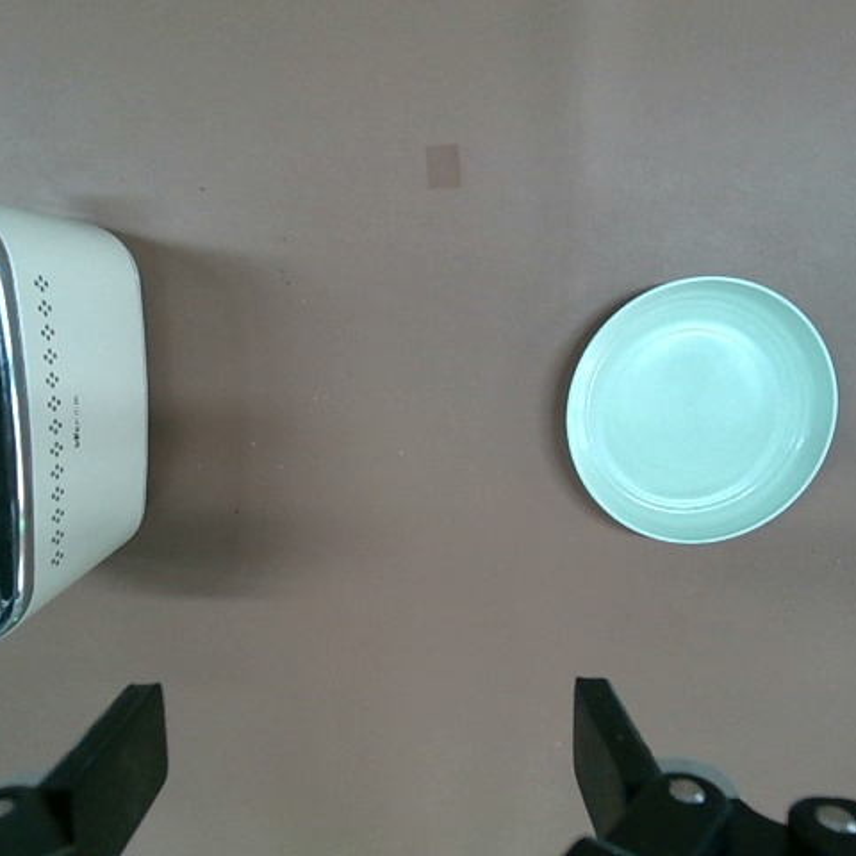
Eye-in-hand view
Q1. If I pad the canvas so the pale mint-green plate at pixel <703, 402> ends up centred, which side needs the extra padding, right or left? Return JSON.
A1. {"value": "right"}

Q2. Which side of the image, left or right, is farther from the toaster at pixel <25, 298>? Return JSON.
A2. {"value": "right"}

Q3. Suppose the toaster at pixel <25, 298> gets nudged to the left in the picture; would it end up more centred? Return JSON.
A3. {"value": "no"}

